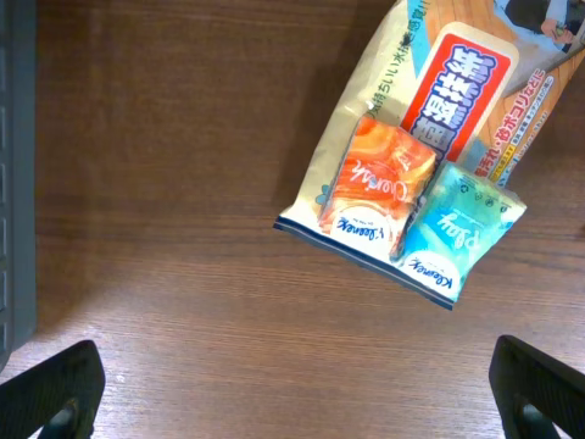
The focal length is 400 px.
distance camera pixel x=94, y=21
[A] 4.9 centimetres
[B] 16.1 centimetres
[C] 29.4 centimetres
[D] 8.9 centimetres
C
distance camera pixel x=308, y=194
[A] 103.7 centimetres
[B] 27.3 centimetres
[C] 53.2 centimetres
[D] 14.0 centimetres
B
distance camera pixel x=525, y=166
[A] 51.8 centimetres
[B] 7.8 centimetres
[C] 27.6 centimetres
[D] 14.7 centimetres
C
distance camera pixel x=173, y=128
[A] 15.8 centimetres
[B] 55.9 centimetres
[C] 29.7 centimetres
C
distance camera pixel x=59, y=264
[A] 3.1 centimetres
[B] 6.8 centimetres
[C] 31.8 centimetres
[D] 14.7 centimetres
C
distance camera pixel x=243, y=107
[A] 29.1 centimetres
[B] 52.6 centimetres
A
